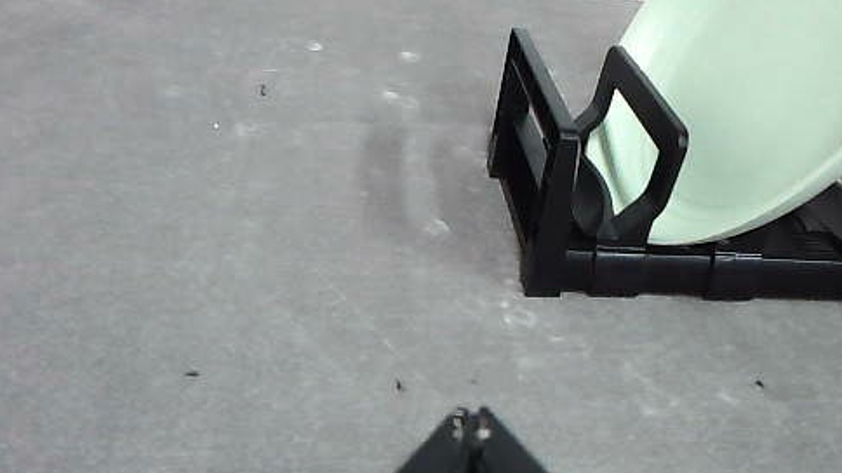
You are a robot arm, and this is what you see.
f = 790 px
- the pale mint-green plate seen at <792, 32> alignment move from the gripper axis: 147 mm right and 49 mm up
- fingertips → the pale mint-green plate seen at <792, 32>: 305 mm
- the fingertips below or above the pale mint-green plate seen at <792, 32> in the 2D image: below
